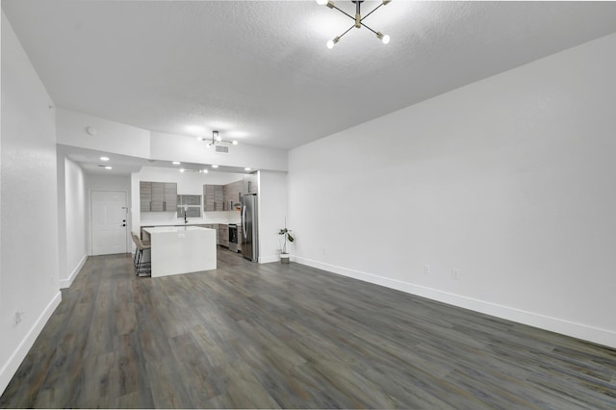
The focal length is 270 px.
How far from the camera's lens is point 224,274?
18.4 feet

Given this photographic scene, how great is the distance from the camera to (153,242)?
18.1 feet

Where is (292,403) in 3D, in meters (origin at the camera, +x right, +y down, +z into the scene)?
(-0.11, 1.36, 1.85)

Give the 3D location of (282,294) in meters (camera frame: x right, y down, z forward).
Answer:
(-0.40, 1.41, 4.27)

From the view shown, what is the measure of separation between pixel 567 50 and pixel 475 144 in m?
1.19

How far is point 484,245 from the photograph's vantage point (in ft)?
11.1

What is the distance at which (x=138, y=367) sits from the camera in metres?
2.29

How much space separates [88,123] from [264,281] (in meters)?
3.89

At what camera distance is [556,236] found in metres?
2.87

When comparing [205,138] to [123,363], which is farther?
[205,138]

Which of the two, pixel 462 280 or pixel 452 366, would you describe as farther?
pixel 462 280

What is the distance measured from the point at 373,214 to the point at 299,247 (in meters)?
2.52

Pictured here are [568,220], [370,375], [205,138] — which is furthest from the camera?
[205,138]

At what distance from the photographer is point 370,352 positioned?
2.51 meters

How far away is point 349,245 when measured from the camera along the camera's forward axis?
17.4ft

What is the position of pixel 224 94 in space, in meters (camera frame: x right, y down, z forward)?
(-1.13, -1.49, 3.66)

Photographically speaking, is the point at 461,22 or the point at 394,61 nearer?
the point at 461,22

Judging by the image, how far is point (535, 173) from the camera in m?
3.00

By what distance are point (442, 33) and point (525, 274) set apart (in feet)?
8.96

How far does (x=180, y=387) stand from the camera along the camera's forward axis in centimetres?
202

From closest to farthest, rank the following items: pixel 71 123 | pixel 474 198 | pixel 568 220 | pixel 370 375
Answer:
pixel 370 375
pixel 568 220
pixel 474 198
pixel 71 123

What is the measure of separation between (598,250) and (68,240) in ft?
24.6

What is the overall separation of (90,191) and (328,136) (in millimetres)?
7256
